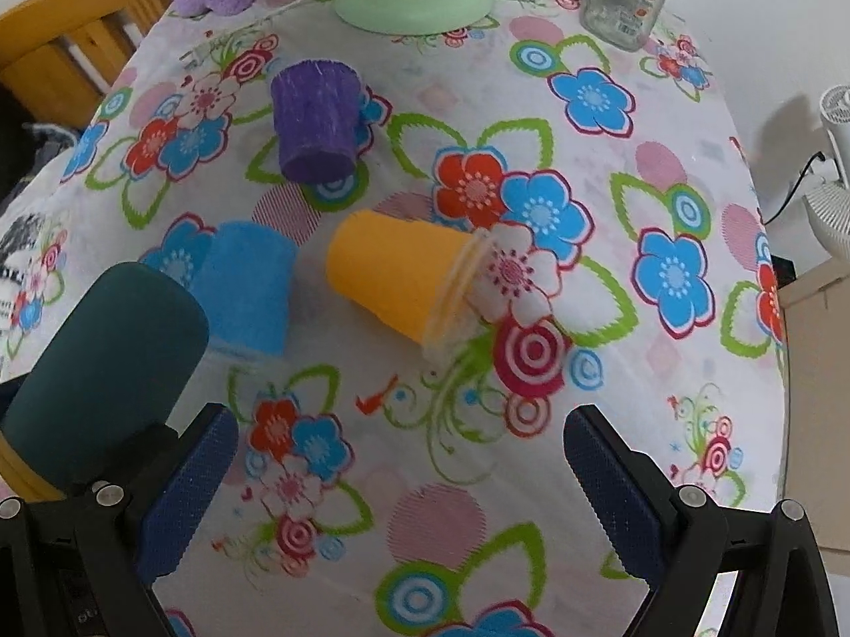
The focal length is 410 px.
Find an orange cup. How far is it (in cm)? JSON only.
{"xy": [397, 278], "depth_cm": 20.9}
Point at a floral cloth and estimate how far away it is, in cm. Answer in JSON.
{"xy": [603, 371], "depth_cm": 24.4}
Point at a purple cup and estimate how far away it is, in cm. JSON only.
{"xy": [317, 125], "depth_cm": 25.1}
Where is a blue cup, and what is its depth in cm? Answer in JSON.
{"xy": [250, 291], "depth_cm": 22.1}
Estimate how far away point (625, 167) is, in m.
0.291
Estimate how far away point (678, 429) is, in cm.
22.6
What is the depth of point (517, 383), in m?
0.246
